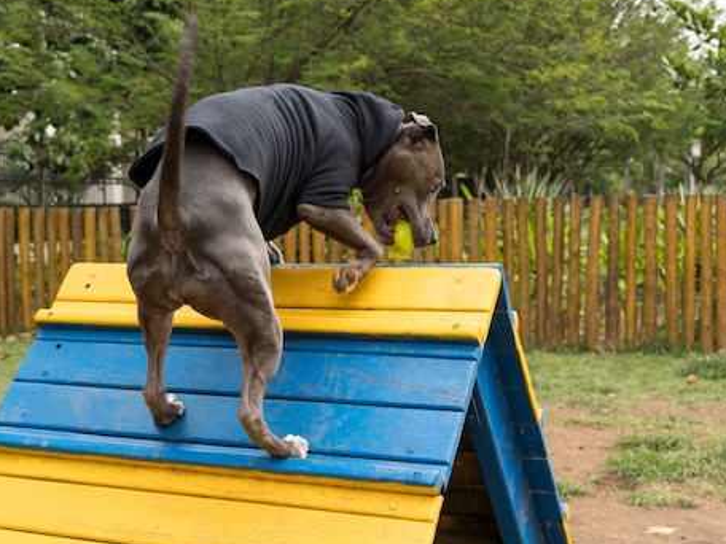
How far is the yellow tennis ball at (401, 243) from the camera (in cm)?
403.5
